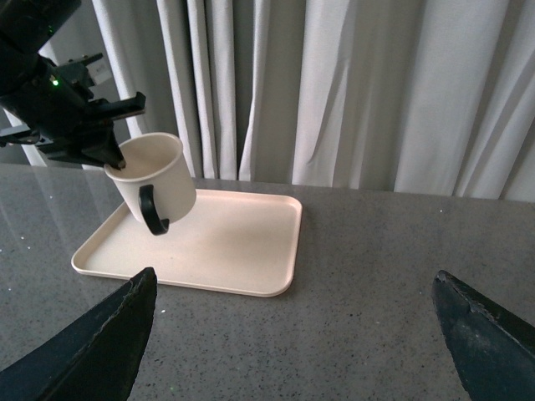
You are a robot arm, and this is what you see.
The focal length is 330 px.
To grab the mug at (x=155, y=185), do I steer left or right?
I'm going with left.
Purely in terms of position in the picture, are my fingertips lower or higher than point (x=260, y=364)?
The fingertips are higher in the picture.
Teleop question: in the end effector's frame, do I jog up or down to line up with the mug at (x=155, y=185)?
Shift down.
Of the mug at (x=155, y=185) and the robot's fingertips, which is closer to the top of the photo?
The mug at (x=155, y=185) is nearer the top of the photo than the robot's fingertips.
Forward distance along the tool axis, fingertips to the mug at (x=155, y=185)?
Approx. 10.2 in.
